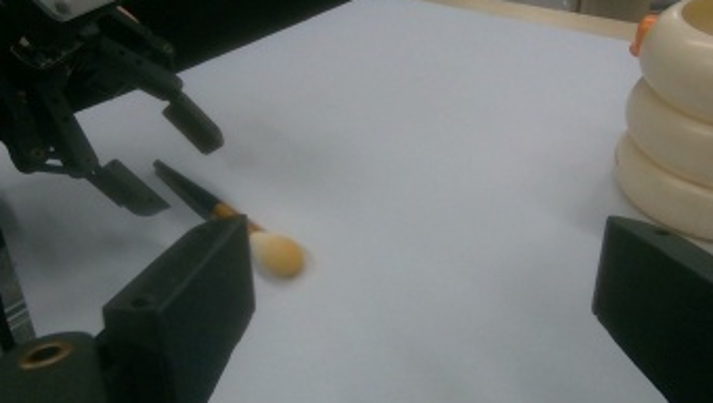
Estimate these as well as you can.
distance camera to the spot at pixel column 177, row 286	7.0 cm
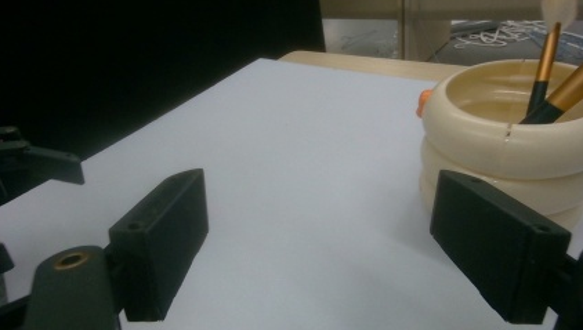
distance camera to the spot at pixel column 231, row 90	52.9 cm
